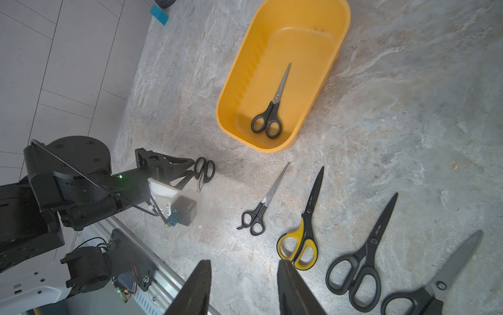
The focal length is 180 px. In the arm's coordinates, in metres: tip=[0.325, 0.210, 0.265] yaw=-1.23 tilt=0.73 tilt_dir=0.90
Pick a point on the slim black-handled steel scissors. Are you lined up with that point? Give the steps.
Slim black-handled steel scissors: at (367, 251)
Where the gripper would land if lowered straight down: (304, 216)
Offset right in the image ≈ 0.093 m
Offset up in the image ≈ -0.044 m
Image right, in the arm's axes = (cos(yaw), sin(yaw)) = (cos(-1.23), sin(-1.23)) = (0.334, -0.942)
Image up, in the arm's axes = (-sin(yaw), cos(yaw)) = (0.942, 0.334)
Move = offset right * image right + offset up * image up = 0.093 * (0.334, -0.942) + (-0.044) * (0.942, 0.334) = (-0.010, -0.102) m
New position = tip + move = (0.325, 0.210) + (-0.010, -0.102) = (0.315, 0.108) m
Length of the move = sqrt((-0.010)^2 + (-0.102)^2) = 0.102 m
Lined up (within 0.02 m)? 0.102 >= 0.02, so no
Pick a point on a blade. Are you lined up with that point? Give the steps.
Blade: at (283, 80)
Where the gripper would land if lowered straight down: (304, 216)
Offset right in the image ≈ -0.029 m
Offset up in the image ≈ 0.249 m
Image right, in the arm's axes = (cos(yaw), sin(yaw)) = (cos(-1.23), sin(-1.23)) = (0.334, -0.942)
Image up, in the arm's axes = (-sin(yaw), cos(yaw)) = (0.942, 0.334)
Move = offset right * image right + offset up * image up = -0.029 * (0.334, -0.942) + 0.249 * (0.942, 0.334) = (0.225, 0.110) m
New position = tip + move = (0.325, 0.210) + (0.225, 0.110) = (0.550, 0.320) m
Length of the move = sqrt(0.225^2 + 0.110^2) = 0.250 m
Lined up (within 0.02 m)? 0.250 >= 0.02, so no
